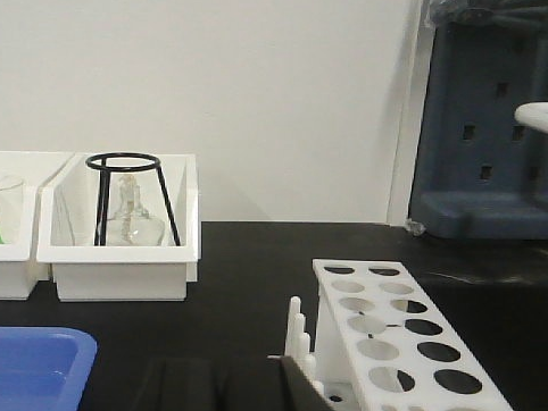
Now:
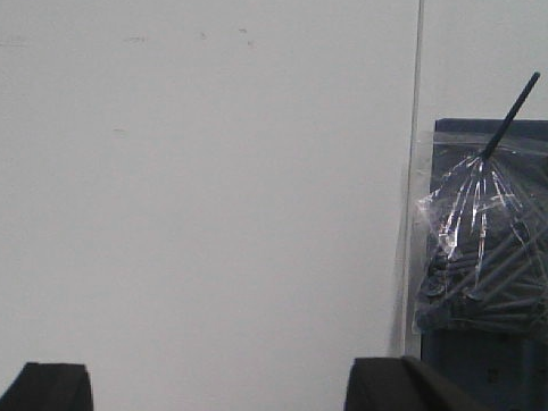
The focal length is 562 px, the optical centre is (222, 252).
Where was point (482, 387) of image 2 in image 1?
[489, 102]
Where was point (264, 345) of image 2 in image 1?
[267, 60]
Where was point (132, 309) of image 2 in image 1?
[128, 17]
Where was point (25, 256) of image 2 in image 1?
out of view
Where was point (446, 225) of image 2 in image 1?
out of view
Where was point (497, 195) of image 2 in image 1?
out of view
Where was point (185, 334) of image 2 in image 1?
[185, 47]
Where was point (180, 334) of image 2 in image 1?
[179, 46]
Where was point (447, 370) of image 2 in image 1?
[456, 83]
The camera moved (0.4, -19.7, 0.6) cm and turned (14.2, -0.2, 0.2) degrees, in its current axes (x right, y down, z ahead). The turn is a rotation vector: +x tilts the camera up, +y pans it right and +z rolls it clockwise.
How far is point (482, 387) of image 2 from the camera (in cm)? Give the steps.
In image 1: (489, 102)
Lens distortion: small
Without the rotation = (489, 102) rotated by (-14.2, 0.2, -0.2) degrees = (482, 244)
Shift in y = 244 − 387 = -143 px
Pixels from centre = 244 − 252 = -8 px
Depth = (focal length × move down − pixels from centre × move ahead) ÷ shift = (562 × (-19.7) − (-8) × 0.6) ÷ (-143) = (-11071.4 − (-4.8)) ÷ (-143) = -11066.6 ÷ (-143) = 77.4 cm
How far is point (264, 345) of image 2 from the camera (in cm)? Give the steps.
In image 1: (267, 60)
Lens distortion: small
Without the rotation = (267, 60) rotated by (-14.2, 0.2, -0.2) degrees = (266, 206)
Shift in y = 206 − 345 = -139 px
Pixels from centre = 206 − 252 = -46 px
Depth = (focal length × move down − pixels from centre × move ahead) ÷ shift = (562 × (-19.7) − (-46) × 0.6) ÷ (-139) = (-11071.4 − (-27.6)) ÷ (-139) = -11043.8 ÷ (-139) = 79.5 cm
